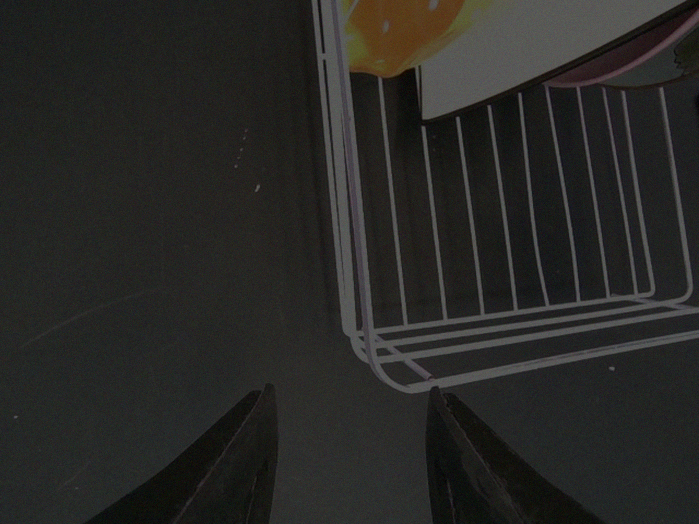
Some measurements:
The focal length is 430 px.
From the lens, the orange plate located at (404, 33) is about 9 inches away.
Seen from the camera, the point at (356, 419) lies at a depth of 12 inches.
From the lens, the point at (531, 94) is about 15 inches away.
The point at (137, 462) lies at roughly 10 inches from the camera.
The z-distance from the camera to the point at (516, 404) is 13 inches.
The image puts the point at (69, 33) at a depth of 11 inches.
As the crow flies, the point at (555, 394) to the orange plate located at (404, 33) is 12 inches.
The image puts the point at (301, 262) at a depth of 12 inches.
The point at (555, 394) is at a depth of 14 inches.
